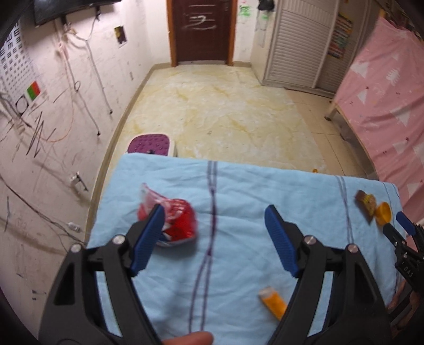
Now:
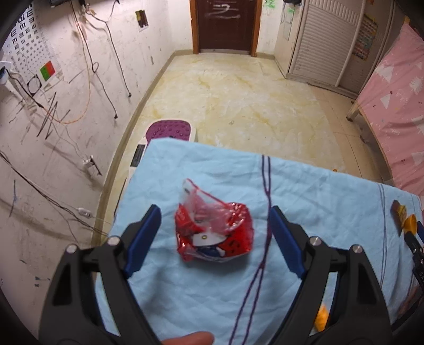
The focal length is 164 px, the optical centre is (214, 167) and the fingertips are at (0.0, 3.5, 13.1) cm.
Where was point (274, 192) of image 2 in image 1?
[219, 191]
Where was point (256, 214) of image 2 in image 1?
[201, 209]
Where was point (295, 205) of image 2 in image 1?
[238, 200]
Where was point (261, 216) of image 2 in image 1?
[206, 211]
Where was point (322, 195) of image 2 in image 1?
[267, 191]
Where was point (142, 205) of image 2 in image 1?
[114, 206]
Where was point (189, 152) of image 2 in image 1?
[150, 163]
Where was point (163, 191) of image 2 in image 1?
[130, 195]
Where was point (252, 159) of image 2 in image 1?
[200, 165]
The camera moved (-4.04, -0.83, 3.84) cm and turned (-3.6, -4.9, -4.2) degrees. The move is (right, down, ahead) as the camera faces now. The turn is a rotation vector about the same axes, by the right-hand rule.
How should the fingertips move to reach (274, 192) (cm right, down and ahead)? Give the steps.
Same point in image 1: (219, 191)
Lens distortion: too large to triangulate
Depth by eye ≈ 15.6 cm
Right of the camera ≈ 6.0 cm
Down from the camera ≈ 2.5 cm
From the fingertips = (right, down, depth) - fingertips = (6.0, 2.5, 15.6) - (0.0, 3.5, 13.1) = (6.0, -1.0, 2.5) cm
Is that point where the fingertips would close? no
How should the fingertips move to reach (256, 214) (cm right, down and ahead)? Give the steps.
Same point in image 1: (201, 209)
Lens distortion: small
Corrected for the turn = (201, 209) rotated by (3.6, 4.9, 4.2) degrees = (213, 198)
Parallax in x = 213 - 256 = -43 px
Pixels from centre = 213 - 214 = -1 px
Depth = (focal length × move right - pixels from centre × move ahead) / parallax = (164 × (-4.04) - (-1) × 3.84) / (-43) = (-662.56 - (-3.84)) / (-43) = -658.72 / (-43) = 15.3 cm
Right of the camera ≈ 4.2 cm
Down from the camera ≈ 4.6 cm
From the fingertips = (right, down, depth) - fingertips = (4.2, 4.6, 15.3) - (0.0, 3.5, 13.1) = (4.2, 1.1, 2.2) cm
Is that point where the fingertips would close? no
